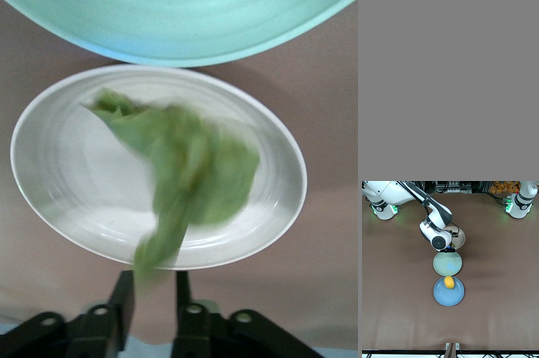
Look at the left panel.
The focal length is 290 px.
- estimated depth of pixel (36, 73): 17 centimetres.
- camera-to-lettuce at (187, 168) distance: 18 centimetres.
- pixel (183, 122) distance from lens: 17 centimetres.
